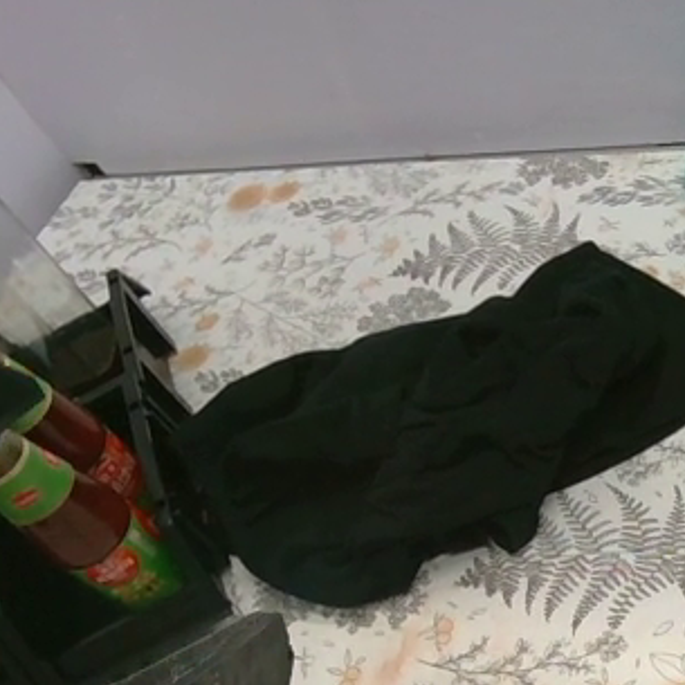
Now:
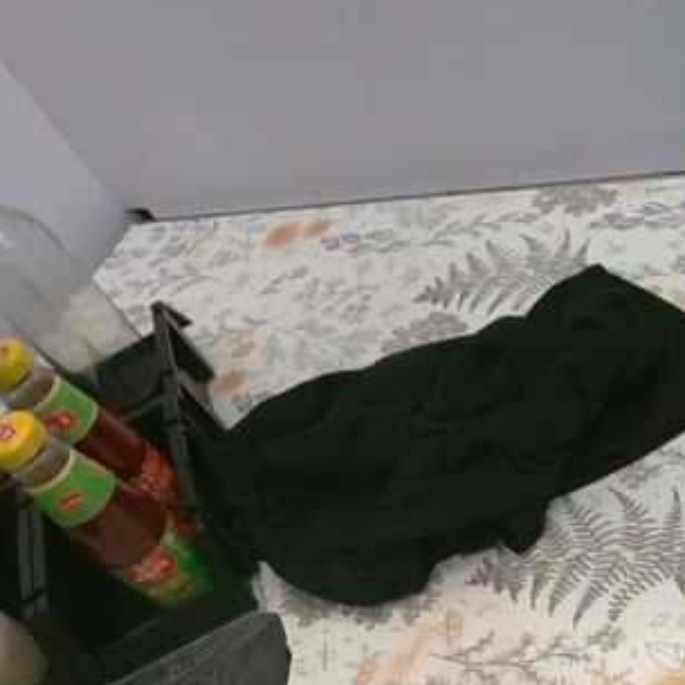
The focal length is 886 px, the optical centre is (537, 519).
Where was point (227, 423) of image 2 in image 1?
[192, 404]
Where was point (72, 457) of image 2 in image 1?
[26, 449]
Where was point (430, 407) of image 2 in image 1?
[417, 396]
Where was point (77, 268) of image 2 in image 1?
[21, 229]
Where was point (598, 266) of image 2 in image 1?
[590, 243]
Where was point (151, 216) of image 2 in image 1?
[101, 172]
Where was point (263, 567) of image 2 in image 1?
[235, 562]
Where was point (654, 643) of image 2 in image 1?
[659, 653]
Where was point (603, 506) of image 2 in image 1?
[600, 504]
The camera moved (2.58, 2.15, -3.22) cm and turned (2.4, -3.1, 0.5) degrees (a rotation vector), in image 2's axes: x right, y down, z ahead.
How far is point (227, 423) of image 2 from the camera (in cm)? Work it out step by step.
In image 1: (192, 404)
Lens distortion: small
Corrected for the turn = (192, 404) rotated by (-2.4, 3.1, -0.5) degrees = (247, 446)
Shift in y = 446 - 423 = 23 px
Pixels from centre = 446 - 519 = -73 px
Depth = (focal length * move down - pixels from centre * move ahead) / shift = (886 * 2.15 - (-73) * (-3.22)) / 23 = (1904.9 - 235.06) / 23 = 1669.84 / 23 = 72.6 cm
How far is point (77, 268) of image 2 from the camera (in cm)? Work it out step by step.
In image 1: (21, 229)
Lens distortion: too large to triangulate
Depth by eye ~ 66.7 cm
